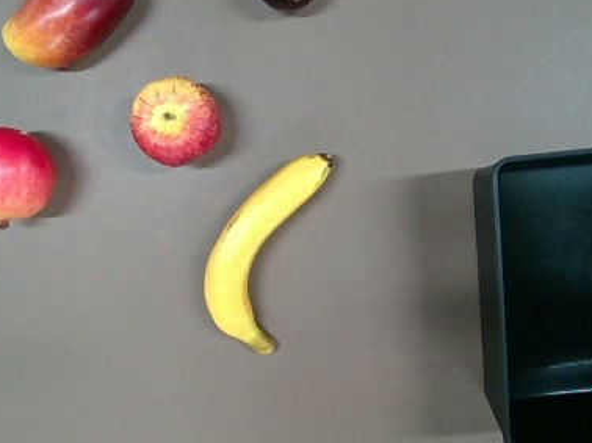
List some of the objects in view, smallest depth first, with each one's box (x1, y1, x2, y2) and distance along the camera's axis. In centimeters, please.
red apple: [130, 77, 221, 166], 49.0 cm
yellow banana: [204, 153, 334, 354], 53.4 cm

